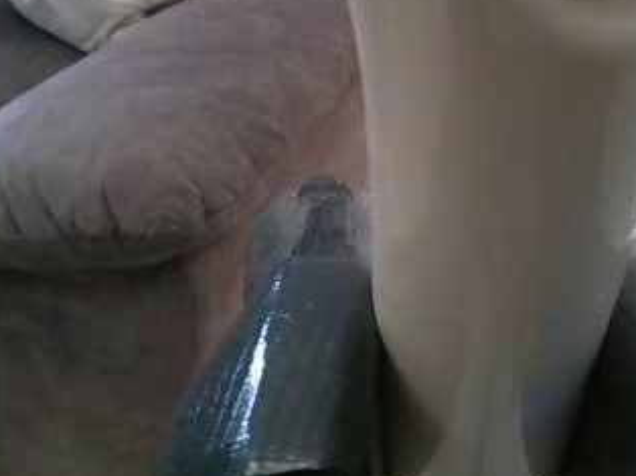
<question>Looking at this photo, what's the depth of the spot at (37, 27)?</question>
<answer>I'd say 1023 millimetres.</answer>
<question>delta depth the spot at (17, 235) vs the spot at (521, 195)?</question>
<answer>It's 572 millimetres farther away.</answer>
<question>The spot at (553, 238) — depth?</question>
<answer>Maybe 59 millimetres.</answer>
